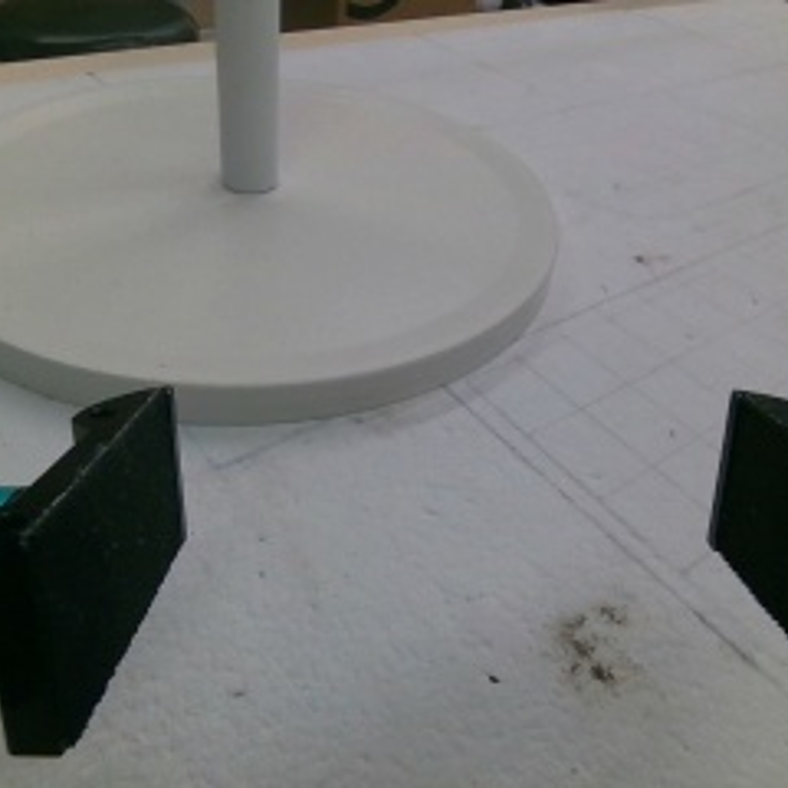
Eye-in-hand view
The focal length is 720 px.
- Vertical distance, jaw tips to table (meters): 0.041
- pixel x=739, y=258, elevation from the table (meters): 0.000
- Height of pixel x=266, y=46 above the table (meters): 0.057
